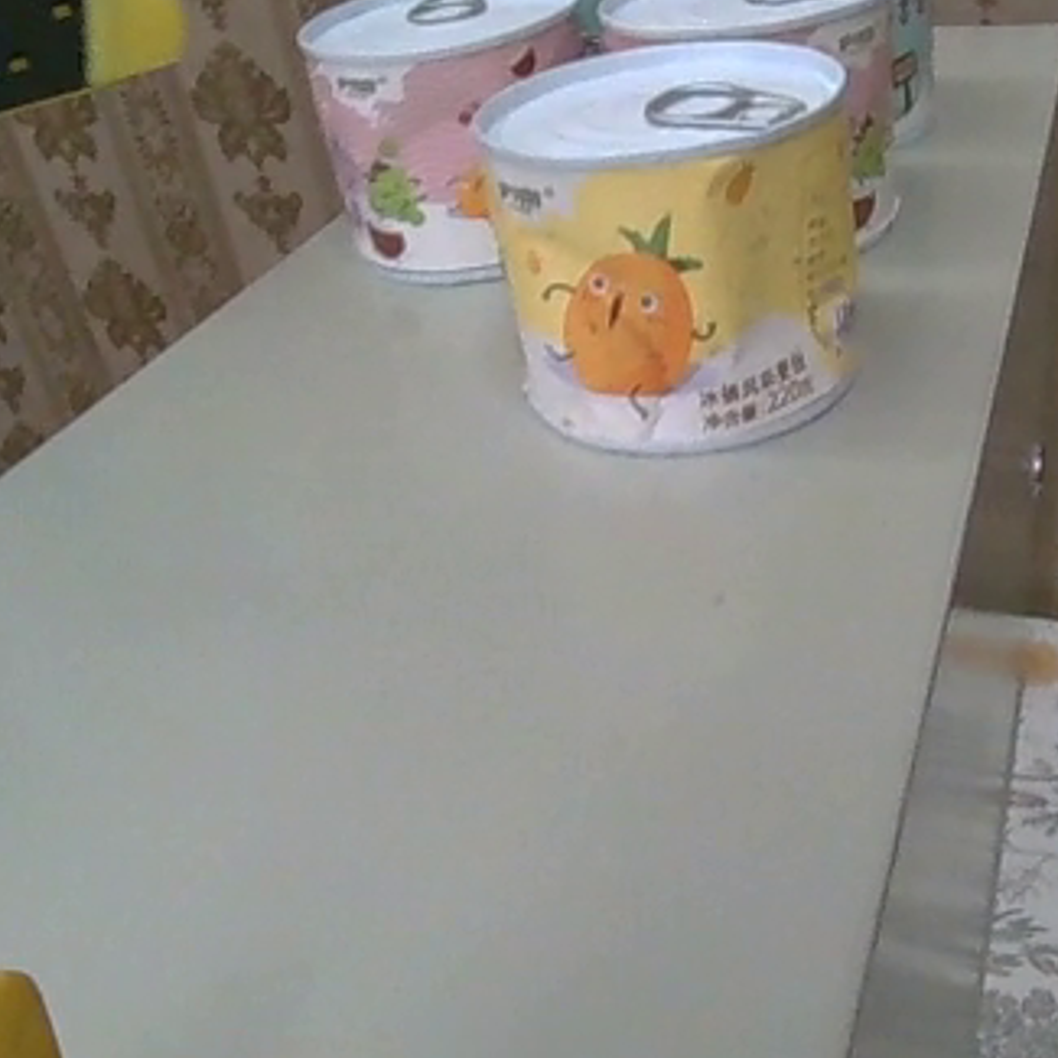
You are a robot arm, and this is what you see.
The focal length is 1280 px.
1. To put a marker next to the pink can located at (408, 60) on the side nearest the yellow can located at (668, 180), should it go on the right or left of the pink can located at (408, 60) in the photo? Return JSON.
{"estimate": "right"}
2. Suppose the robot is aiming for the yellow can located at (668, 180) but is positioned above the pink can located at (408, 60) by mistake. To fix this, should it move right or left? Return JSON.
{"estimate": "right"}
